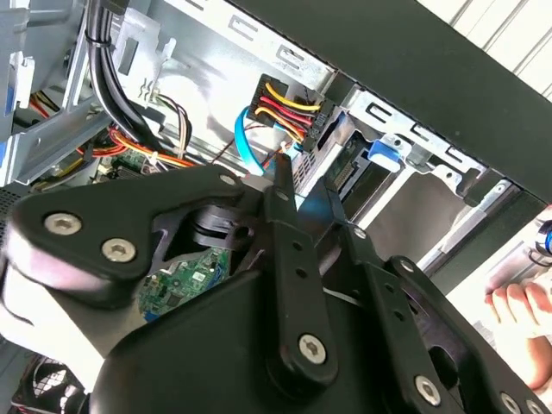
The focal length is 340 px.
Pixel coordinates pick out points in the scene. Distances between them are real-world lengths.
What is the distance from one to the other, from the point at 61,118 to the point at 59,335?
0.190m

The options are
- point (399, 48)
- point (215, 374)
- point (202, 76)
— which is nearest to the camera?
point (215, 374)

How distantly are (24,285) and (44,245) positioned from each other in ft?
0.042

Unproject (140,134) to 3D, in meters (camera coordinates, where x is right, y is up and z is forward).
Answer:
(-0.093, 0.048, 0.234)

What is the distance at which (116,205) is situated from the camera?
0.079 metres

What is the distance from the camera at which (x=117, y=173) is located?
1.096 feet

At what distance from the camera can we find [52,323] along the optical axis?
0.067 metres

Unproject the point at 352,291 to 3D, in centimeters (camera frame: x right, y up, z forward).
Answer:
(2.2, -2.5, 9.9)

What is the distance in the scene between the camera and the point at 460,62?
0.139 meters

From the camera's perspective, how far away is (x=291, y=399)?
0.200 ft

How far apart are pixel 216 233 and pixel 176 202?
0.87 inches

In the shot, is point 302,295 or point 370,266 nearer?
point 302,295

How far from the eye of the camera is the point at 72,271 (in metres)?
0.063

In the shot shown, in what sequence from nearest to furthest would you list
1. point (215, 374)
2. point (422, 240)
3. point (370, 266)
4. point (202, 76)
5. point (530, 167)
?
point (215, 374) < point (370, 266) < point (530, 167) < point (422, 240) < point (202, 76)

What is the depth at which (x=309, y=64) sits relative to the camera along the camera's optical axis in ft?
0.471

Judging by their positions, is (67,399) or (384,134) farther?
(67,399)

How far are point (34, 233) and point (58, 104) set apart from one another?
305mm

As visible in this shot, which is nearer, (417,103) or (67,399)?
(417,103)

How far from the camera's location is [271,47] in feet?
0.457

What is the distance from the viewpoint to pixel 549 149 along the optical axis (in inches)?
6.20

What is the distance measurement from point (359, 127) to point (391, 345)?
136 mm

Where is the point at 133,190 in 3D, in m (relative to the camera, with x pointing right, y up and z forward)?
(-0.036, 0.004, 0.086)

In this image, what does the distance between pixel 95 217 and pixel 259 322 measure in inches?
1.64
